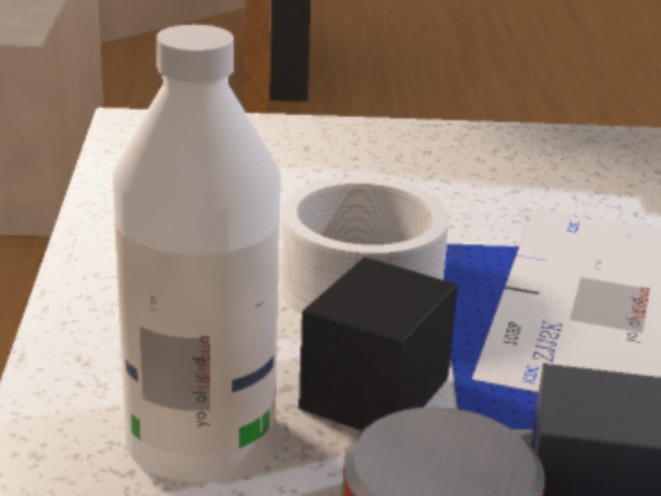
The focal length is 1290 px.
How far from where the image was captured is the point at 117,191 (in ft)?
1.73

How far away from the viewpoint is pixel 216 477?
1.885 feet

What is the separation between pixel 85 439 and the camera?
600mm

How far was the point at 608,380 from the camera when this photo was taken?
0.59 metres

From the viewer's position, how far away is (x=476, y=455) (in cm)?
54.1

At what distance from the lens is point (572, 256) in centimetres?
77.8

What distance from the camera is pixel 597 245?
31.16 inches

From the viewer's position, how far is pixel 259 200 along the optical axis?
1.715 feet

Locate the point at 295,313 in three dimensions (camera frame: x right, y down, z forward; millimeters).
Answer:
(-19, 36, 707)
